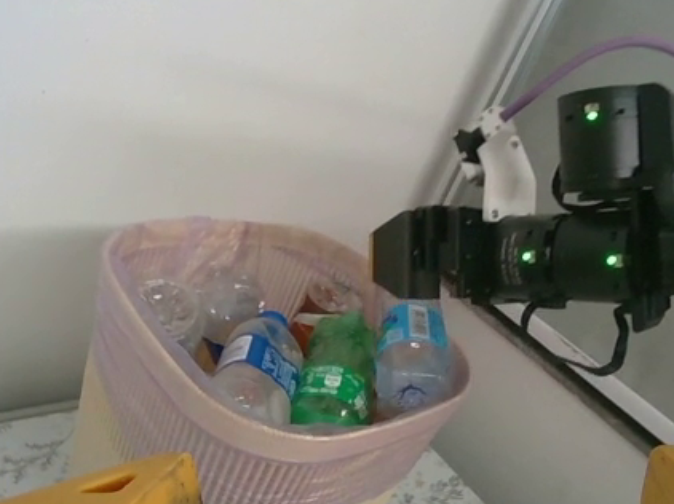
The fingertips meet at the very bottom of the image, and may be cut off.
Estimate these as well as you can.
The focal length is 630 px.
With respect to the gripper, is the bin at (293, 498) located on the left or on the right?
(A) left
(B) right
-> A
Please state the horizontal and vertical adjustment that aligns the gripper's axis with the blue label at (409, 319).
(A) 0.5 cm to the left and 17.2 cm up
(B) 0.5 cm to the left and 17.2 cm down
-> B
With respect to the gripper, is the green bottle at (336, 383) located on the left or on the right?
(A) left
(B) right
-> A
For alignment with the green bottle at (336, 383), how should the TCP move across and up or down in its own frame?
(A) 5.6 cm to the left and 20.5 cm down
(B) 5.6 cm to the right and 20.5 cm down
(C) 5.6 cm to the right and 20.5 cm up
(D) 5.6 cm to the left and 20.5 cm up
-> A
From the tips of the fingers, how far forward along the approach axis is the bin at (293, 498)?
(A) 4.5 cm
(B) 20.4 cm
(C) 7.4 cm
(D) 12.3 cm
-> B
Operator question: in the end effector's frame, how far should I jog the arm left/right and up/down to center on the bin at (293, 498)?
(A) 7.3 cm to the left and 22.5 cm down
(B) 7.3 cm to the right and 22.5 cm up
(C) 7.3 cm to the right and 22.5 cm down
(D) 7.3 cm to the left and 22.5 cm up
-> A
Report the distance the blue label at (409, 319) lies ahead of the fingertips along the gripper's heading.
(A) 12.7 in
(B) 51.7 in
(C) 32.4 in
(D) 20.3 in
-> A
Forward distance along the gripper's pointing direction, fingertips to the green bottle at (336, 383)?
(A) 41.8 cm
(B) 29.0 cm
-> B
